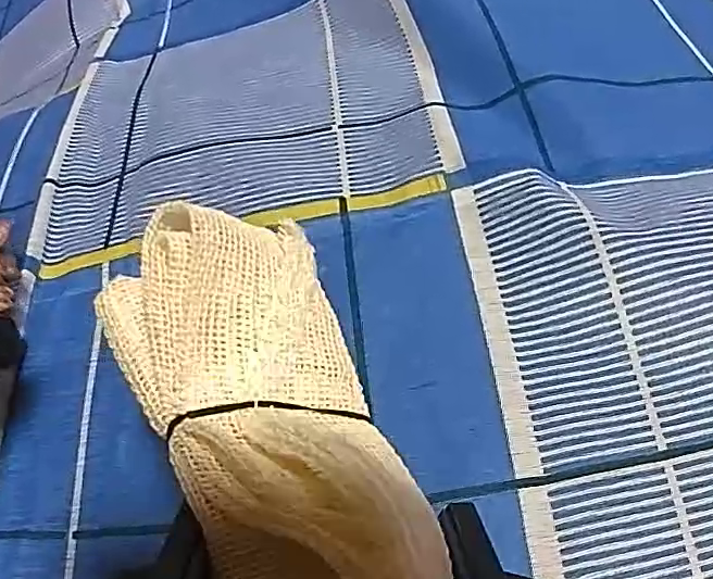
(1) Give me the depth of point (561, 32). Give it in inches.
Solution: About 10.7 inches
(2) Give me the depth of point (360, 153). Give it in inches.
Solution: About 10.0 inches
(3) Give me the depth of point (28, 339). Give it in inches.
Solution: About 9.1 inches
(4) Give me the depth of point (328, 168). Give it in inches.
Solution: About 9.9 inches
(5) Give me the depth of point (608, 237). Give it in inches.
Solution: About 8.3 inches
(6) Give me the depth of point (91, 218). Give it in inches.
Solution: About 10.4 inches
